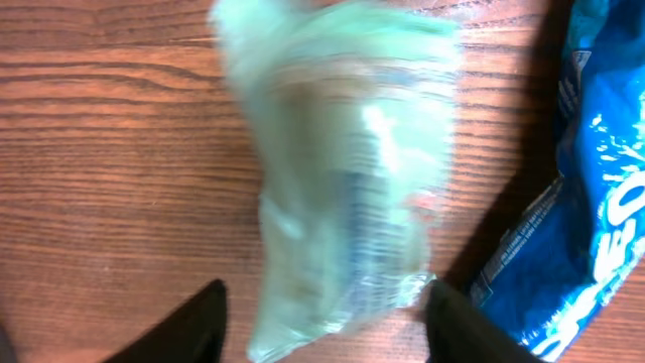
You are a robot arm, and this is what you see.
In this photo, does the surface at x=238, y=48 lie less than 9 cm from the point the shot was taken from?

no

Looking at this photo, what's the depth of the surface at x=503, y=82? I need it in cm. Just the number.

12.3

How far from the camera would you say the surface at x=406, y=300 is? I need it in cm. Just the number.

15.7

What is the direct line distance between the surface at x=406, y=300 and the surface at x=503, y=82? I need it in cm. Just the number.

10.4

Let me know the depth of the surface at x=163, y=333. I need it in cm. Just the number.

6.3

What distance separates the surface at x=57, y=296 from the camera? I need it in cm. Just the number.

18.0

